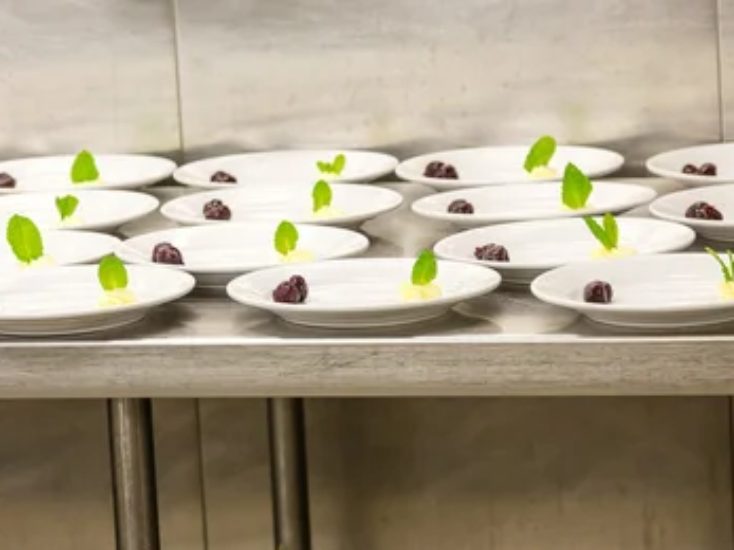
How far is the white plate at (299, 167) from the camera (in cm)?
268.9
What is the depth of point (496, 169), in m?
2.641
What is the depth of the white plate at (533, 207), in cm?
237.5
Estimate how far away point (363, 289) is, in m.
1.927
